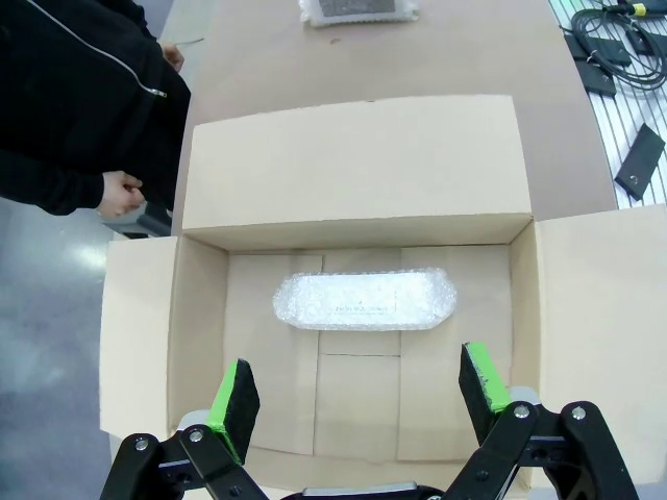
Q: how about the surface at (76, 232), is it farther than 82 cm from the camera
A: Yes
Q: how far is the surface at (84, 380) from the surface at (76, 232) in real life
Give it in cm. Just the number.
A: 80.0
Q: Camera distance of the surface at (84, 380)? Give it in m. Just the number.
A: 1.558
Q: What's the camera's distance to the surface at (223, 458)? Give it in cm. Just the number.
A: 8.5
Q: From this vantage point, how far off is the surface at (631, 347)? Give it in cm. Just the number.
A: 23.8
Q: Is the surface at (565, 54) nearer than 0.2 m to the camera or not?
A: No
